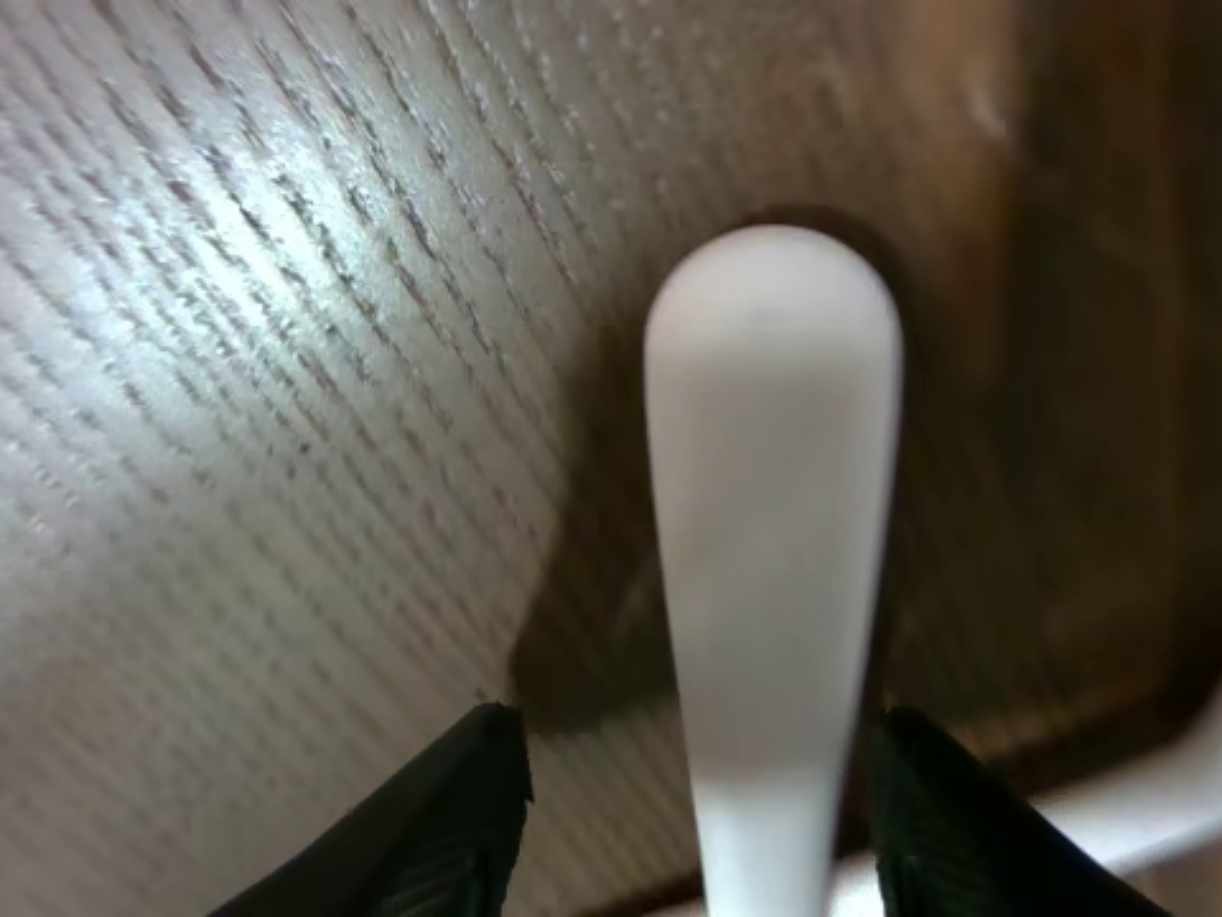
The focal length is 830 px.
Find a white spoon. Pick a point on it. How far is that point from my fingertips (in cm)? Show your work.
Where the fingertips would meet: at (675, 752), depth: about 9.5 cm
White spoon: at (772, 332), depth: about 7.2 cm
Forward = object depth - fingertip depth = 7.2 - 9.5 = -2.3 cm
Right of the fingertips: about 0.9 cm
Down from the fingertips: about -4.5 cm
Total distance = sqrt(forward^2 + right^2 + down^2) = sqrt((-2.3)^2 + 0.9^2 + (-4.5)^2) = 5.1 cm
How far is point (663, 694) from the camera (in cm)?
9.8
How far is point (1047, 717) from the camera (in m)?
0.101
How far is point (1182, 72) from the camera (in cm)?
6.7
